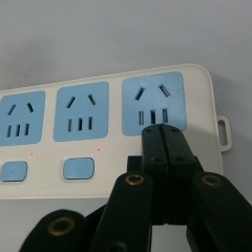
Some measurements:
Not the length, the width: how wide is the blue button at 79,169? The estimated width of the blue button at 79,169 is 1.1 centimetres.
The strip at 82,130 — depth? The range from the camera to the strip at 82,130 is 12.8 centimetres.
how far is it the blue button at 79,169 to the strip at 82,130 The direct distance between the blue button at 79,169 and the strip at 82,130 works out to 2.1 centimetres.
